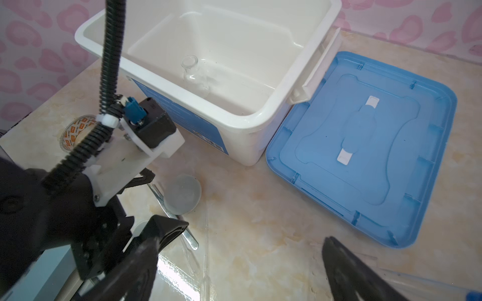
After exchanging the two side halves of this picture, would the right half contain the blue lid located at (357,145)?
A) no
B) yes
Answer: A)
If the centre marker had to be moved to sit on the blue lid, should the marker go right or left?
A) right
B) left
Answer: A)
